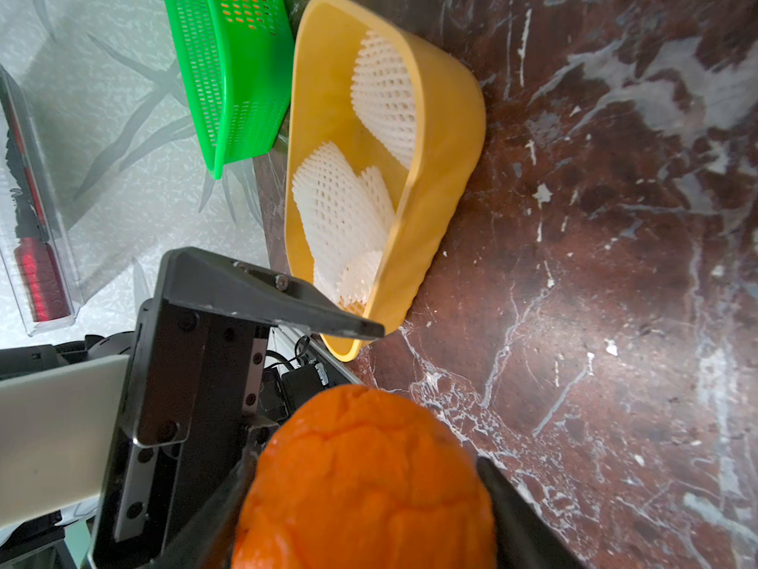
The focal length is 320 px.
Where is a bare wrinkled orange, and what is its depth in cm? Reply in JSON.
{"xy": [369, 492], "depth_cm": 6.2}
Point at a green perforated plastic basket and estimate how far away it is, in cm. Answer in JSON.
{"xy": [233, 36], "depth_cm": 31.6}
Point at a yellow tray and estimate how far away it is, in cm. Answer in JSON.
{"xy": [426, 188], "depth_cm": 17.7}
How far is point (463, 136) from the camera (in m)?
0.18
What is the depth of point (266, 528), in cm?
6.2
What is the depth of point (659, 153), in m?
0.13
